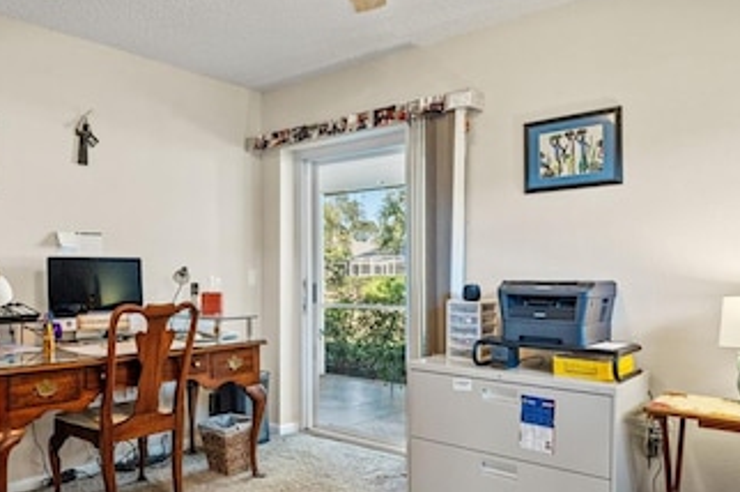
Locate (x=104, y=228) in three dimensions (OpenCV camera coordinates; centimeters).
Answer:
(-152, -9, 345)

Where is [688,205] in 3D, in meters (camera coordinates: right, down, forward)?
(1.32, -0.16, 2.76)

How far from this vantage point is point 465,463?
272 cm

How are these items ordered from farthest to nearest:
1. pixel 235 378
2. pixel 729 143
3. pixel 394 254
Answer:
pixel 394 254
pixel 235 378
pixel 729 143

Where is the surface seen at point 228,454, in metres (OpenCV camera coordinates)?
(-0.77, 1.13, 3.28)

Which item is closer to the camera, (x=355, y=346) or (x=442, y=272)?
(x=442, y=272)

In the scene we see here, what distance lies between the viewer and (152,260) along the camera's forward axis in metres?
3.69

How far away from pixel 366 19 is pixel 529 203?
4.08 ft

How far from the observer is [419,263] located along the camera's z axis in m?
3.52

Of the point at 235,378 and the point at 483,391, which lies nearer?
the point at 483,391

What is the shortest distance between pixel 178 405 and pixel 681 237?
232 centimetres

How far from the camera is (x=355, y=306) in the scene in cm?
418

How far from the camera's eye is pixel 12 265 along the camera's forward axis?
3.04 m

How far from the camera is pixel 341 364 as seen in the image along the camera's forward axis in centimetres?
430

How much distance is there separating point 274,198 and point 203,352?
147cm

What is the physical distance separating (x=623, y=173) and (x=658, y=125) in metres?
0.24

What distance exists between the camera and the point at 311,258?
4.29 meters

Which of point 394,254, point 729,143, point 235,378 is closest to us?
point 729,143

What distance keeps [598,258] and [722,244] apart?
49 centimetres

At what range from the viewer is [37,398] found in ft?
7.86

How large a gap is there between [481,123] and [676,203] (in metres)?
1.04

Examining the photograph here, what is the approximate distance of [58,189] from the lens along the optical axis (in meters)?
3.24
